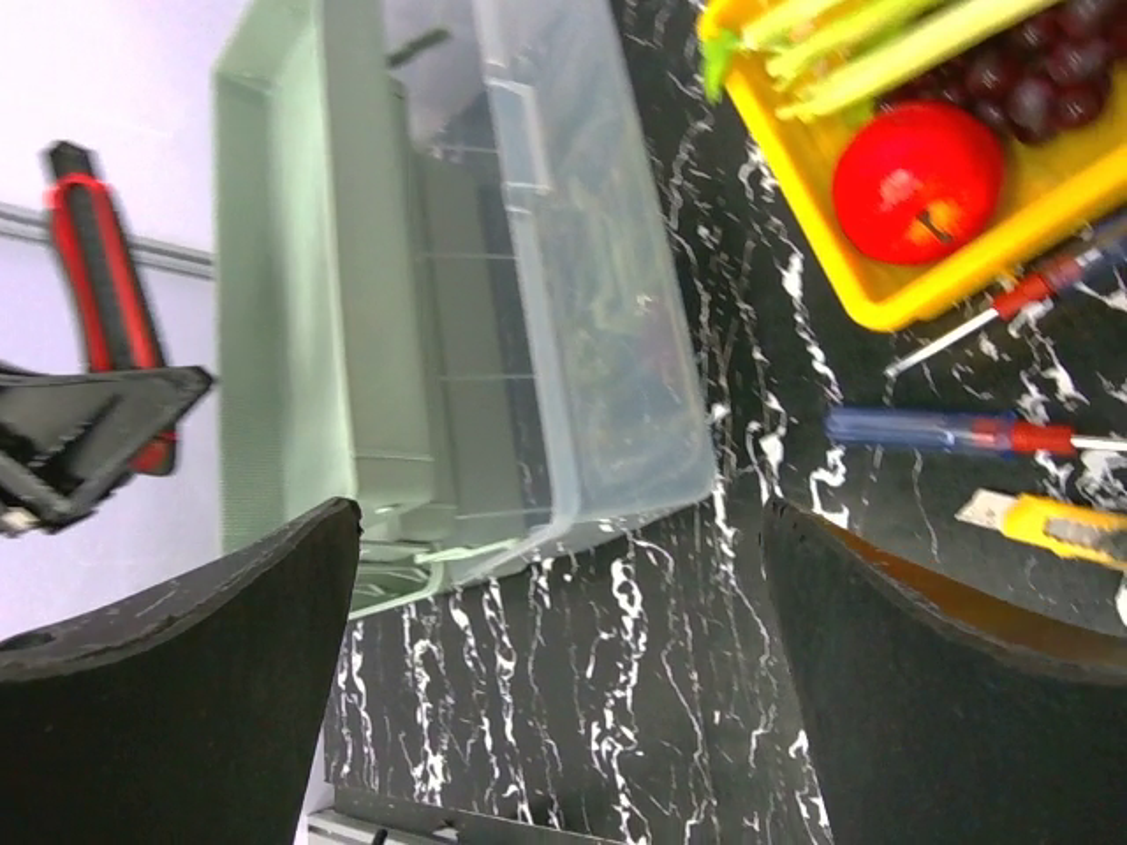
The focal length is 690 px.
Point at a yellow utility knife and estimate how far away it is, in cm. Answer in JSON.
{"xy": [1066, 529], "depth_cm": 31.6}
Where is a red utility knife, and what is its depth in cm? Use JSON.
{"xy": [118, 330], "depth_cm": 32.1}
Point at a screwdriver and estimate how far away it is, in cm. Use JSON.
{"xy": [1085, 259], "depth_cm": 31.5}
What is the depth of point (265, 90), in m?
0.53
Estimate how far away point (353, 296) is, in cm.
33.9
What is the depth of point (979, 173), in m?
0.31
